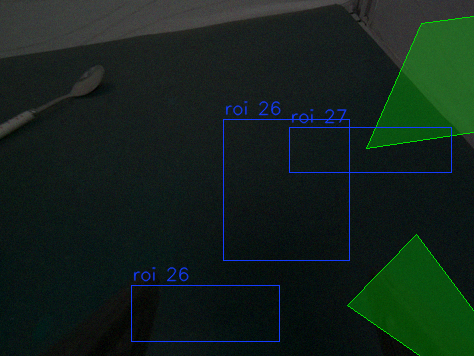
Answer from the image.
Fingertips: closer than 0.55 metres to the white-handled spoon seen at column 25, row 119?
Yes
